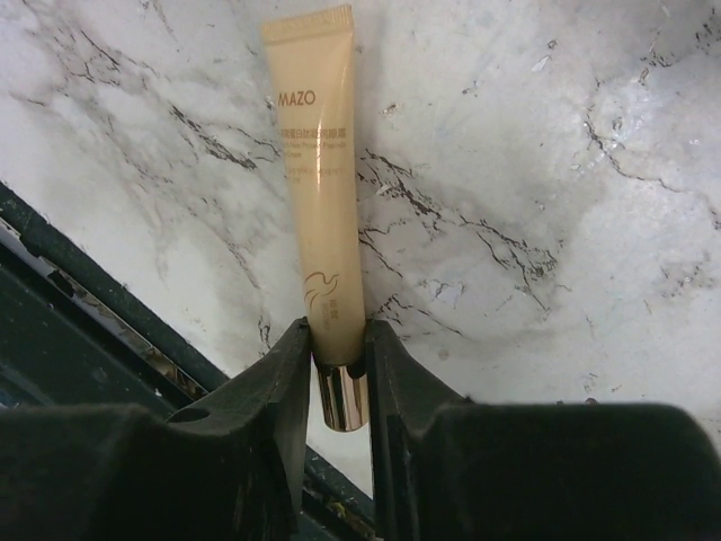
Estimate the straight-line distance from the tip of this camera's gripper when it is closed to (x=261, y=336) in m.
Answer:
0.034

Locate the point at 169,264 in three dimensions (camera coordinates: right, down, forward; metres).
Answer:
(-0.069, -0.003, 0.156)

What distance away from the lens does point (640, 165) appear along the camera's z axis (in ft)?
0.391

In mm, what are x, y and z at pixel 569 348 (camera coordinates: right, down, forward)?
(67, 25, 144)

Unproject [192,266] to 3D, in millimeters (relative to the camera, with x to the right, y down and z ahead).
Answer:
(-60, -3, 155)

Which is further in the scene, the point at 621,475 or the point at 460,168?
the point at 460,168

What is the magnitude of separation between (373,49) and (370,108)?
0.015 meters

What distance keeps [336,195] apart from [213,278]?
0.208ft

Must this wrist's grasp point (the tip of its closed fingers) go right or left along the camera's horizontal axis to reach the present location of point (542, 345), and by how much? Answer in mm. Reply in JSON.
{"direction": "right", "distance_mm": 65}

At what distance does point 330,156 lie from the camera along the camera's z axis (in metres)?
0.114

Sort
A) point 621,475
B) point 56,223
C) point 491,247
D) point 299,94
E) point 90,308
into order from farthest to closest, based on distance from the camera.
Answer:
1. point 90,308
2. point 56,223
3. point 491,247
4. point 299,94
5. point 621,475

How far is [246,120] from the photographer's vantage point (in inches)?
5.19

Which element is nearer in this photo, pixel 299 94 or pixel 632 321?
pixel 299 94

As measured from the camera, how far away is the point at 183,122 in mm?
135

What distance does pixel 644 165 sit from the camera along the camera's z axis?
0.391ft

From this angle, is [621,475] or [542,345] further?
[542,345]

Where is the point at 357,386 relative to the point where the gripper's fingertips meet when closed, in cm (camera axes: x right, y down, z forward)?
(0.4, 1.5, -1.1)

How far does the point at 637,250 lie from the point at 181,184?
0.466 feet

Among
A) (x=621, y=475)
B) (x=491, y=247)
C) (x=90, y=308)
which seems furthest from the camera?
(x=90, y=308)

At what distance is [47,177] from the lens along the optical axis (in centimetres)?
15.0

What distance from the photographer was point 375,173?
0.132 m

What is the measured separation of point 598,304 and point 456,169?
0.062 m

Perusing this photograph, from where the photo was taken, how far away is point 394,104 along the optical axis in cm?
12.3

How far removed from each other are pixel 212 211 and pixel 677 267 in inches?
5.68

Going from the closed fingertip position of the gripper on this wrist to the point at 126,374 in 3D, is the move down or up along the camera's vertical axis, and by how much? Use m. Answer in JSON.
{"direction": "down", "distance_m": 0.022}

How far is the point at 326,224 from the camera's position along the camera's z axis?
119 millimetres

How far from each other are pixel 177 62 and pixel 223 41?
0.016 m
